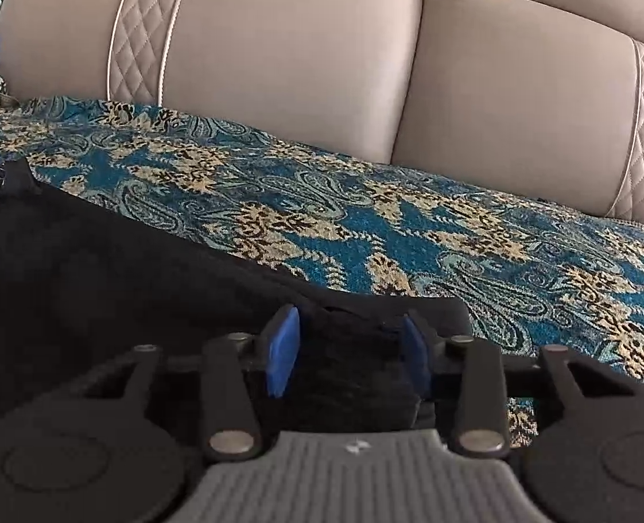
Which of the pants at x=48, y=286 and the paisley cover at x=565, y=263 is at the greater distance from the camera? paisley cover
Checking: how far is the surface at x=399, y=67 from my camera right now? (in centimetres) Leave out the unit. 45.1
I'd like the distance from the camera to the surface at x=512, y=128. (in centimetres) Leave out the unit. 44.3
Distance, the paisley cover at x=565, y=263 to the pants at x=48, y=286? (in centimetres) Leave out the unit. 32.1
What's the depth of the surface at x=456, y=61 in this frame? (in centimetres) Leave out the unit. 43.9
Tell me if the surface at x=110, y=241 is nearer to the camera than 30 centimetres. Yes.
